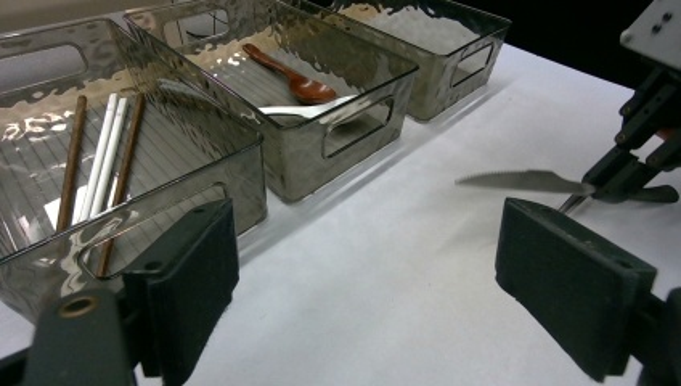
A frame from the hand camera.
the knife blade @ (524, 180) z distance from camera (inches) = 12.3
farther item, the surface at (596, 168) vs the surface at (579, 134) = surface at (579, 134)
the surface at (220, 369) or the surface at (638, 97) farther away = surface at (638, 97)
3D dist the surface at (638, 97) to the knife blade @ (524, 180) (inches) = 4.0
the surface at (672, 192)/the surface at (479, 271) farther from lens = surface at (672, 192)
